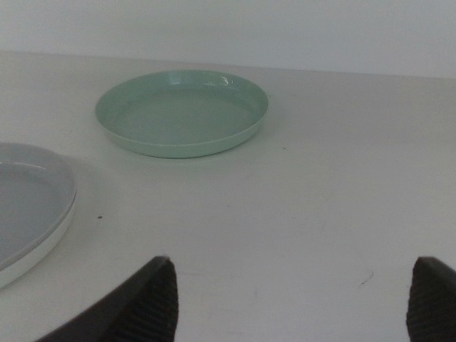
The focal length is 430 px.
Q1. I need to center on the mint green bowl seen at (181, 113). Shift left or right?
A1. left

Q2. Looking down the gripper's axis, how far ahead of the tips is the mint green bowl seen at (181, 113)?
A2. 378 mm

